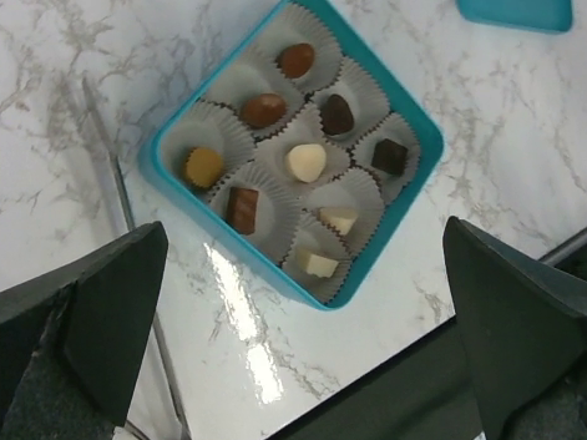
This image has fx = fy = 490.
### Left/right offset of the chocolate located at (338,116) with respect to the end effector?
Right 0.028 meters

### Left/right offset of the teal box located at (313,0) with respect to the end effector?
Right 0.007 meters

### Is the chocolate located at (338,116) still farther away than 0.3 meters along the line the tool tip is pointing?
No

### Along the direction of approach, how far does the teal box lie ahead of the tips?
0.261 meters

